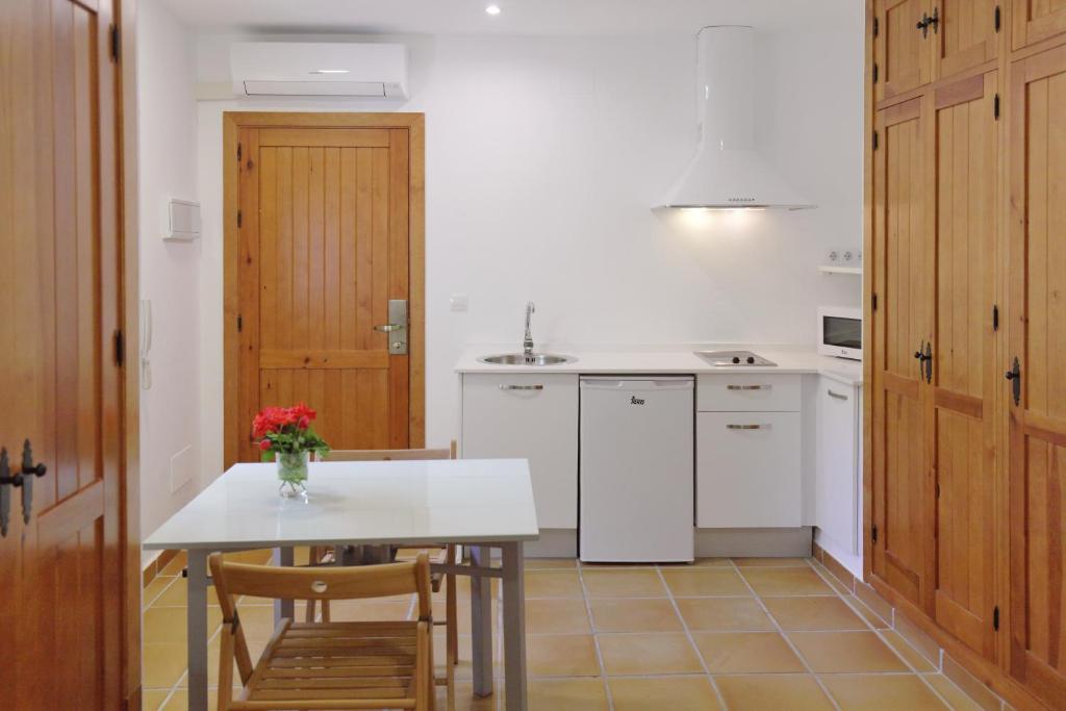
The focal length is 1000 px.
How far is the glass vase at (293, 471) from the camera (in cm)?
269.9
